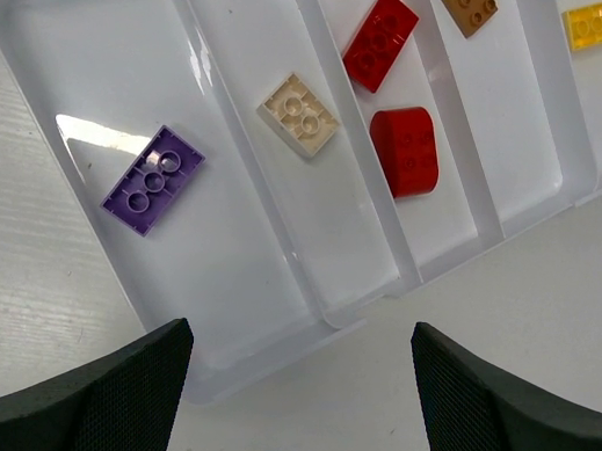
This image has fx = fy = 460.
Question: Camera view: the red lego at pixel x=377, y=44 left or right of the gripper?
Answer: Right

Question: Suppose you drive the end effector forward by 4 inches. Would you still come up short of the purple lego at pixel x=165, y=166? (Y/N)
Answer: Y

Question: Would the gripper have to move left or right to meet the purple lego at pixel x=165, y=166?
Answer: Left

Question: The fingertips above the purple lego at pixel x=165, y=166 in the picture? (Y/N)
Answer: N

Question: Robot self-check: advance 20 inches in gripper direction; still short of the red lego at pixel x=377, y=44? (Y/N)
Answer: N

